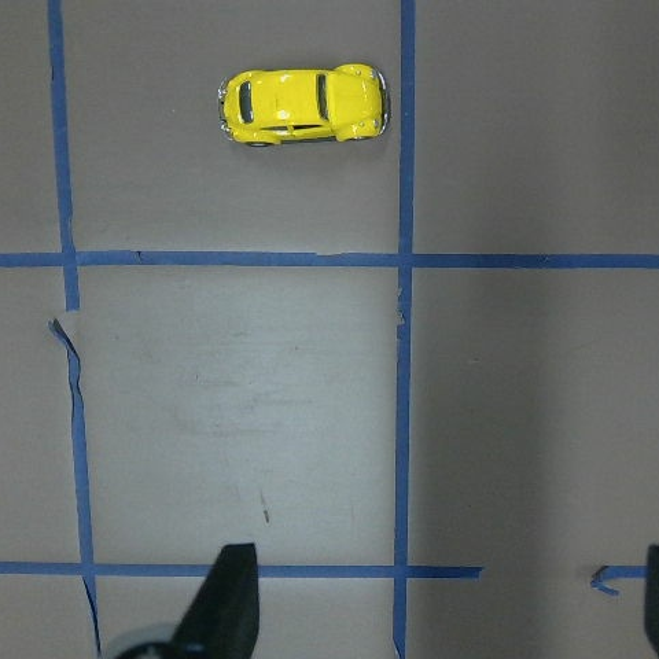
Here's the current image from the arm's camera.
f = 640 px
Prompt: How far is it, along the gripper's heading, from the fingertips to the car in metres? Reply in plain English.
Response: The approach depth from the fingertips to the car is about 0.274 m.

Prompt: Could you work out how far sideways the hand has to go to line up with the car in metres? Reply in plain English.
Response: The left-right offset of the car with respect to the end effector is 0.050 m to the left.

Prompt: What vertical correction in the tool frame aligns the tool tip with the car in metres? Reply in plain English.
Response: For the arm to point straight at the car, its up/down shift in the gripper's own frame is 0.179 m up.

